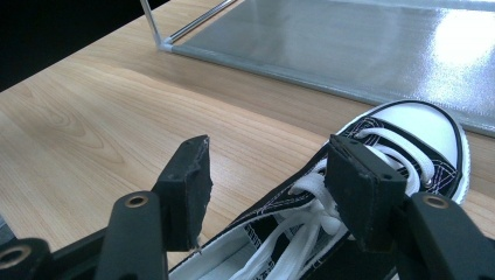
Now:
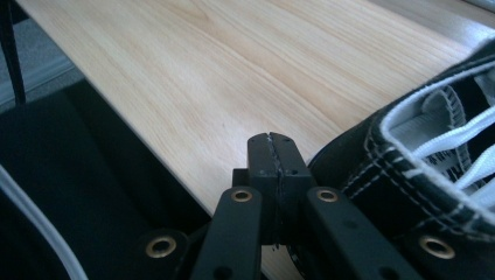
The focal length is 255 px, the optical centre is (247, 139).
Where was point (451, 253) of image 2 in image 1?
on the gripper
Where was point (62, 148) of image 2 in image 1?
out of view
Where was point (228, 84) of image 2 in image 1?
hidden
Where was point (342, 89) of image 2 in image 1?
[224, 207]
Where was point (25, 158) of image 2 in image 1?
out of view
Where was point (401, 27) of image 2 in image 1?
[277, 132]
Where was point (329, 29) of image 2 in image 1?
[219, 149]
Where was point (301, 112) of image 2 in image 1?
hidden
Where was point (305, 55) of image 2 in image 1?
hidden
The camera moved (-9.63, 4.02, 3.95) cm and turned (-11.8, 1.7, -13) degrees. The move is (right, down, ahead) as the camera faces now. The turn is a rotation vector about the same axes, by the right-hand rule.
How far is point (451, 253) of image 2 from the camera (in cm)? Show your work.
In image 1: it moves with the camera, so can't triangulate
Estimated depth ≈ 5.4 cm
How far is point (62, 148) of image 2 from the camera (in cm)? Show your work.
In image 1: out of view, so can't triangulate
Estimated depth ≈ 20.9 cm
